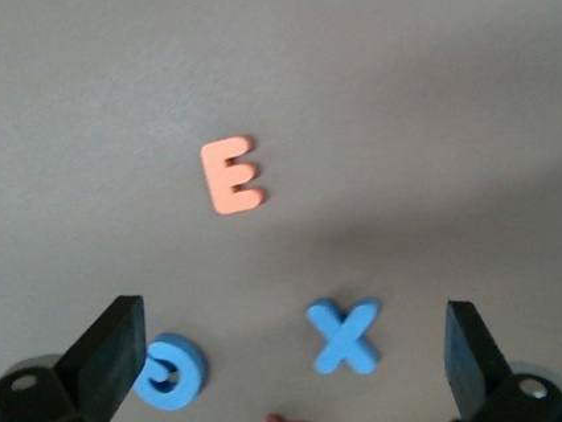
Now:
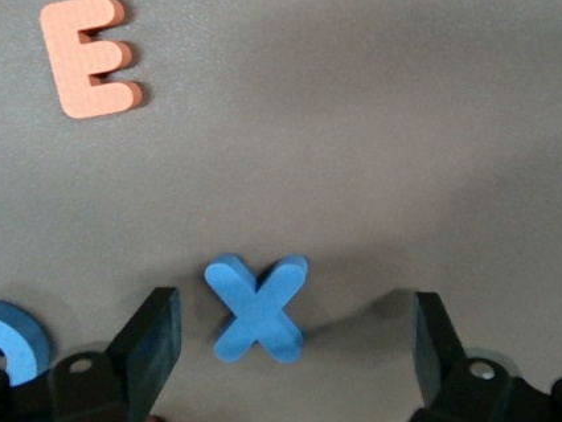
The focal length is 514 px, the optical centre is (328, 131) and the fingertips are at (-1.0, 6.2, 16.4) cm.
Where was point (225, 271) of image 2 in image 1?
[320, 310]
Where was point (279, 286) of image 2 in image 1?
[358, 319]
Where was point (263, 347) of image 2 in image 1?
[348, 363]
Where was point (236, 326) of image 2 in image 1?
[328, 349]
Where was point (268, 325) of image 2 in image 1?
[351, 347]
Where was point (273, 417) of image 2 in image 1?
[359, 415]
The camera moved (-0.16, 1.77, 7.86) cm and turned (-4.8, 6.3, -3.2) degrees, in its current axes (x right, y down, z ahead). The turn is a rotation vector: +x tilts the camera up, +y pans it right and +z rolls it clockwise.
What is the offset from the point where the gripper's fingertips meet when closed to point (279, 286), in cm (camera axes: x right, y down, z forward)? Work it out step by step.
Same point in image 1: (358, 319)
Lens distortion: small, but the shift is too small to rely on once the turn is undone
Depth by eye ≈ 14.9 cm
Right of the camera = (x - centre x) * depth / focal length = (279 - 328) * 14.9 / 514 = -1.4 cm
Down from the camera = (y - centre y) * depth / focal length = (286 - 131) * 14.9 / 514 = 4.5 cm
Offset = (right, down, depth) - fingertips = (-1.4, 4.5, 14.9) - (-1.0, 6.2, 16.4) = (-0.4, -1.7, -1.5) cm
Between the fingers? no
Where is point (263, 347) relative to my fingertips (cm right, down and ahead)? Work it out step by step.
Same point in image 1: (348, 363)
Lens distortion: small
Corrected for the turn = (348, 363) rotated by (4.8, -6.3, 3.2) degrees = (280, 313)
Shift in y = 313 - 347 = -34 px
Pixels from centre = 313 - 131 = 182 px
Depth = (focal length * move down - pixels from centre * move ahead) / shift = (514 * 1.77 - 182 * 7.86) / (-34) = (909.78 - 1430.52) / (-34) = -520.74 / (-34) = 15.3 cm
Right of the camera = (x - centre x) * depth / focal length = (263 - 328) * 15.3 / 514 = -1.9 cm
Down from the camera = (y - centre y) * depth / focal length = (347 - 131) * 15.3 / 514 = 6.4 cm
Offset = (right, down, depth) - fingertips = (-1.9, 6.4, 15.3) - (-1.0, 6.2, 16.4) = (-0.9, 0.2, -1.1) cm
Between the fingers? yes
